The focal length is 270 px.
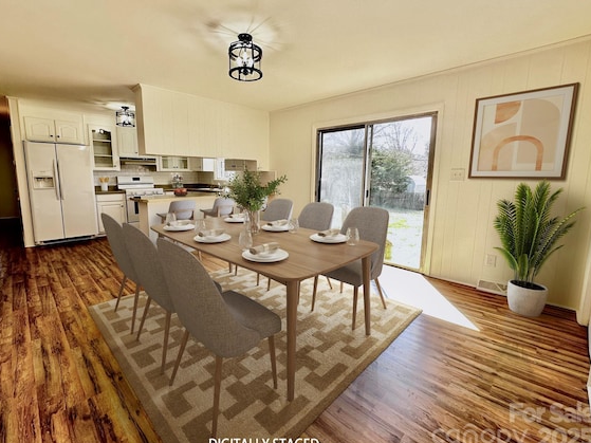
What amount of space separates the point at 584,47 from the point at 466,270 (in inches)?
88.5

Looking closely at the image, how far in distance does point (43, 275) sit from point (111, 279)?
3.00 ft

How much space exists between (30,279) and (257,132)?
3869 millimetres

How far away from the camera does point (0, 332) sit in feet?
6.69

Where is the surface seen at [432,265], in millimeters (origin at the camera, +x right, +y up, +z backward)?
(1678, -537, -3455)

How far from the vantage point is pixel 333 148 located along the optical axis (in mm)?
4305

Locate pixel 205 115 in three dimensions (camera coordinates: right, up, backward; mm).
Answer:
(-1428, 1672, -4100)

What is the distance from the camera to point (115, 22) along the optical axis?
1.92m

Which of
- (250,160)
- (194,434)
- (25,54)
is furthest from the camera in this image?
(250,160)

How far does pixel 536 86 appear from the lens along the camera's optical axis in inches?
103

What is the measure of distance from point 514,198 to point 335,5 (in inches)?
98.0

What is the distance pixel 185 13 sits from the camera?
1.83 metres

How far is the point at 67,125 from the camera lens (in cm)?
442

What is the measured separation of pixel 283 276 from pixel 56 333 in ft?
6.73

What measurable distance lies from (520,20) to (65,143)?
609 centimetres

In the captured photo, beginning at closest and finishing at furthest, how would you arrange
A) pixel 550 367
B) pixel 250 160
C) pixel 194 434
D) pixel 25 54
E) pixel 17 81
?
pixel 194 434, pixel 550 367, pixel 25 54, pixel 17 81, pixel 250 160

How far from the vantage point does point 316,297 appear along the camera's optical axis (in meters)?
2.81

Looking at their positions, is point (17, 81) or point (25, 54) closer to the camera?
point (25, 54)

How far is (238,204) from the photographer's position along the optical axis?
2273mm

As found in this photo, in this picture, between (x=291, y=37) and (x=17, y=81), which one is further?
(x=17, y=81)

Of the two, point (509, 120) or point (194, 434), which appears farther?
point (509, 120)

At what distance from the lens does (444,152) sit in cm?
320

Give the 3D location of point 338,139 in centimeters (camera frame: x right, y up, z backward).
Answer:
(66, 130, -423)
